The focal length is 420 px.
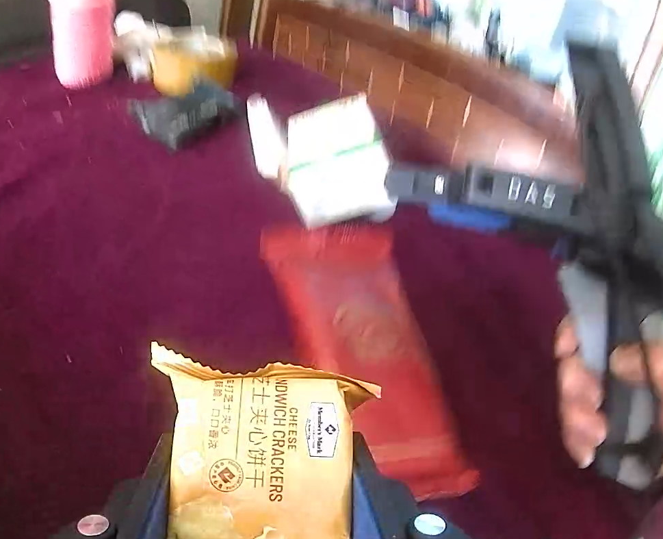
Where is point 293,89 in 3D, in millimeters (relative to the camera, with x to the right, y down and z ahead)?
(-42, -244, 531)

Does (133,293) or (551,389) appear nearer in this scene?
(133,293)

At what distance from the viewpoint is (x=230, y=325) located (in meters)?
0.224

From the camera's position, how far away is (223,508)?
0.272 feet

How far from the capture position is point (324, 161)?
293 mm

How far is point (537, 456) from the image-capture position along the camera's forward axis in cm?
21.8

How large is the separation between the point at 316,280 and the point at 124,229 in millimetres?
136

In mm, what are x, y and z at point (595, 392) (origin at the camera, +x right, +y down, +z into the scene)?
(143, 56, 184)

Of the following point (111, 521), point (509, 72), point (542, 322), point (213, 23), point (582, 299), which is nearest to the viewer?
point (111, 521)

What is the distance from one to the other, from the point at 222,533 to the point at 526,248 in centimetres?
39.2

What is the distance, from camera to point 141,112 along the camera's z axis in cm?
33.9

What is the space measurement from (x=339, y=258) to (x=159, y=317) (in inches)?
4.45

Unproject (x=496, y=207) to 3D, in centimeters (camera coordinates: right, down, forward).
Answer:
(7.5, -3.0, 18.0)

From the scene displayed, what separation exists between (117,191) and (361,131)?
0.190 metres

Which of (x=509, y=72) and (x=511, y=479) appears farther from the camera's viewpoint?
(x=509, y=72)

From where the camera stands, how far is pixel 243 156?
36.8 cm

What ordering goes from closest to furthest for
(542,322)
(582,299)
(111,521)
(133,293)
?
(111,521), (582,299), (133,293), (542,322)

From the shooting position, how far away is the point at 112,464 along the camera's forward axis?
0.150 m

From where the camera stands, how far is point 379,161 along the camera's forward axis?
11.18 inches

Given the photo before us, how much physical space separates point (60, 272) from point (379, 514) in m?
0.232

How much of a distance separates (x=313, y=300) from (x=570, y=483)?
0.200 meters

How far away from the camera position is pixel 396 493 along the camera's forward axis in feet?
0.278

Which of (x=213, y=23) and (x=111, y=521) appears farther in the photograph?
(x=213, y=23)
